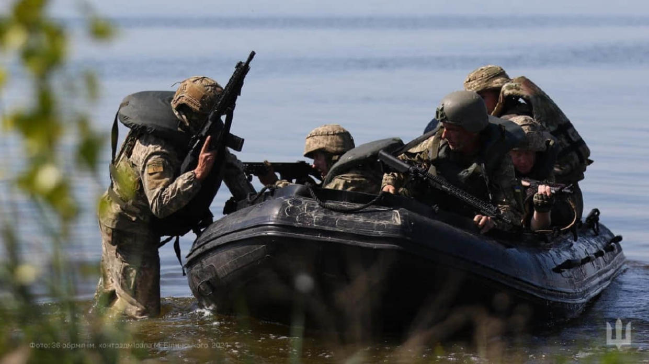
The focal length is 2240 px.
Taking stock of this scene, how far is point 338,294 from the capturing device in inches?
516

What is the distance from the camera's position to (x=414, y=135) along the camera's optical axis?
3591cm

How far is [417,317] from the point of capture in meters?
13.6

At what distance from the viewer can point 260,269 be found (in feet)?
43.6

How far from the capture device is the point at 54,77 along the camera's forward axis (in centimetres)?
396

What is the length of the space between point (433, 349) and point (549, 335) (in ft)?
5.10

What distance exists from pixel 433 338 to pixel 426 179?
106 cm

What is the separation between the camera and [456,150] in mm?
14633

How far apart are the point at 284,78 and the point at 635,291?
3968 centimetres

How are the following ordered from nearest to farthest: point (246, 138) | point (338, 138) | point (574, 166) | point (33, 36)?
point (33, 36) < point (338, 138) < point (574, 166) < point (246, 138)

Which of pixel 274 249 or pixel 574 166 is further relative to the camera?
pixel 574 166

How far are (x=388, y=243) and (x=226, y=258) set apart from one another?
1.42 m

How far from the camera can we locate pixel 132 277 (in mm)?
14547

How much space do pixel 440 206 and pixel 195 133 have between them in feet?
5.56

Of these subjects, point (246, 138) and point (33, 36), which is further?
point (246, 138)

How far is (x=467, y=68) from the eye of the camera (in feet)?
206

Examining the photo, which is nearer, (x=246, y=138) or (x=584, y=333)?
(x=584, y=333)

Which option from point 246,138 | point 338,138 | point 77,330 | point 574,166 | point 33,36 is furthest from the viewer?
point 246,138

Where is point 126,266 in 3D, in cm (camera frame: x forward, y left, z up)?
(1451, 128, -55)

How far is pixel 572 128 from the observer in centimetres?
1872

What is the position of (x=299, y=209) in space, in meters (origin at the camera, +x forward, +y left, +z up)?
(13.14, 0.14, -0.16)

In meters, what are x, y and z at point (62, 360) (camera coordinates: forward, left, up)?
(6.09, 0.71, -0.48)

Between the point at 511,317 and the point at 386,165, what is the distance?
54.6 inches
